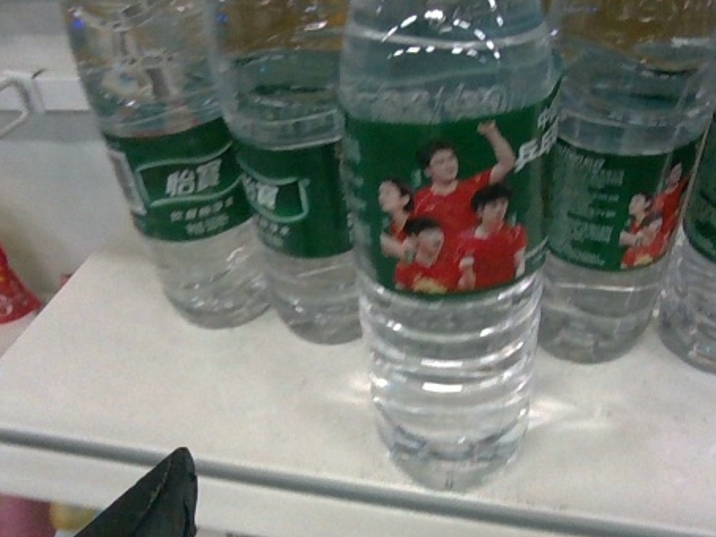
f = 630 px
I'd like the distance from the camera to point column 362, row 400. ~11.6 in
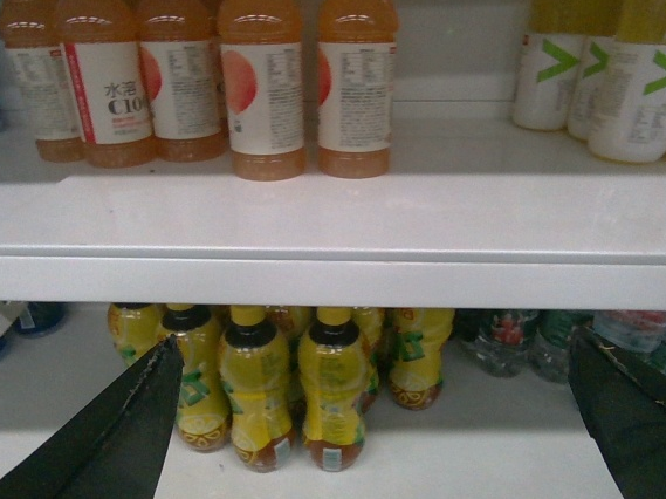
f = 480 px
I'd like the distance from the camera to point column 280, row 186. ~15.0 in
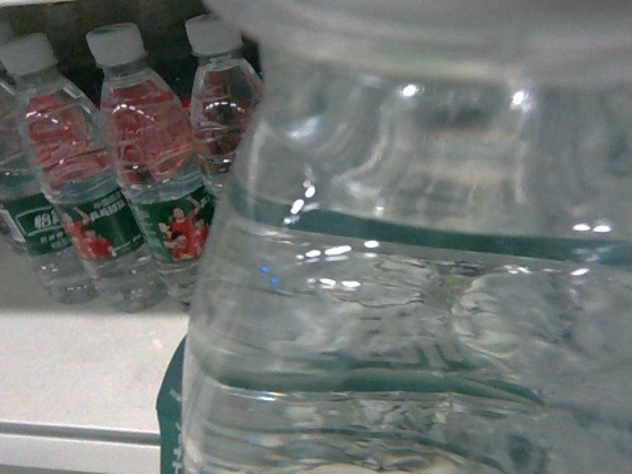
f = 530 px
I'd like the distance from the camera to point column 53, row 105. ~14.6 in
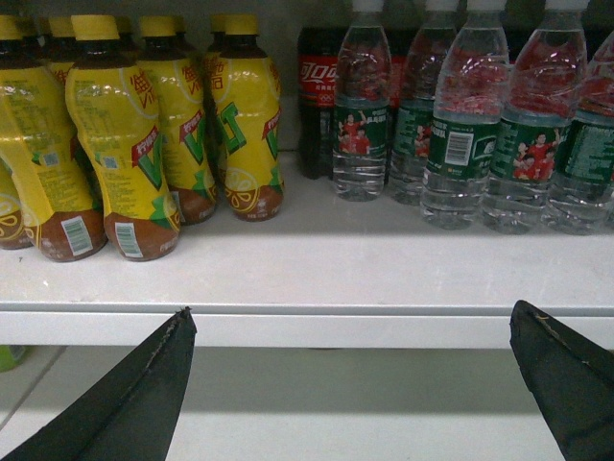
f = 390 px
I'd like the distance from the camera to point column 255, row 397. ~21.3 in
